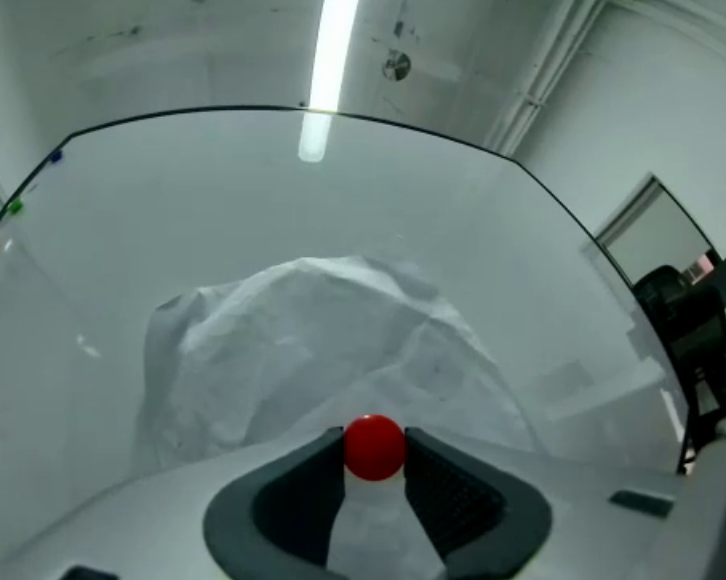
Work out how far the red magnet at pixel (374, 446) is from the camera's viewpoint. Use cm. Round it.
9 cm
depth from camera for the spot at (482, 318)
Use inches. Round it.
8 in
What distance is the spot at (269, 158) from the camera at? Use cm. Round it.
30 cm
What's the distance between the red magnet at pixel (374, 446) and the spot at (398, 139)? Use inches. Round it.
22 in
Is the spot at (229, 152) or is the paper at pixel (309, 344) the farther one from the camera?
The spot at (229, 152)
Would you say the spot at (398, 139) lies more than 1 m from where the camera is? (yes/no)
No
